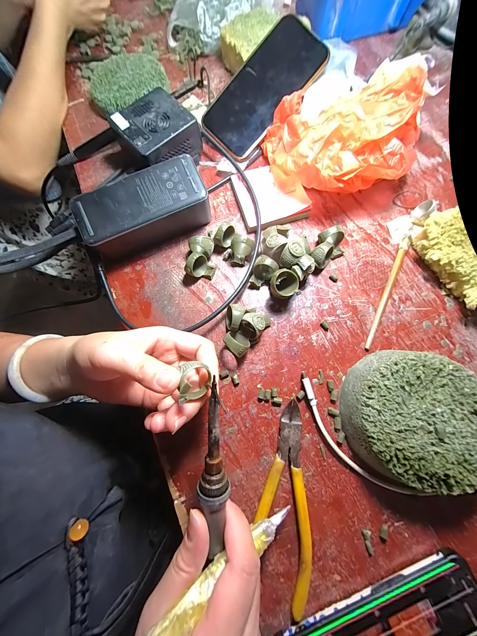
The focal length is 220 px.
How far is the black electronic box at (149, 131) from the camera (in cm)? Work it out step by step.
Edges: (110, 126), (199, 126)
Real span across the view ~ 10.9 cm
Apparent span = 199 - 110 = 89 px
Depth = focal length * real span / apparent span = 220 * 10.9 / 89 = 26.9 cm
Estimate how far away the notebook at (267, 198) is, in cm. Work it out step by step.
Edges: (238, 207), (303, 187)
Real span across the view ~ 8.1 cm
Apparent span = sqrt((303 - 238)**2 + (207 - 187)**2) = 68 px
Depth = focal length * real span / apparent span = 220 * 8.1 / 68 = 26.2 cm
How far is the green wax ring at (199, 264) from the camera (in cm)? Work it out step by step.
Edges: (184, 267), (215, 267)
Real span across the view ~ 3.4 cm
Apparent span = 215 - 184 = 31 px
Depth = focal length * real span / apparent span = 220 * 3.4 / 31 = 24.1 cm
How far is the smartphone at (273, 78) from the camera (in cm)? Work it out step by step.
Edges: (312, 33), (217, 142)
Real span across the view ~ 18.0 cm
Apparent span = sqrt((312 - 217)**2 + (142 - 33)**2) = 145 px
Depth = focal length * real span / apparent span = 220 * 18.0 / 145 = 27.3 cm
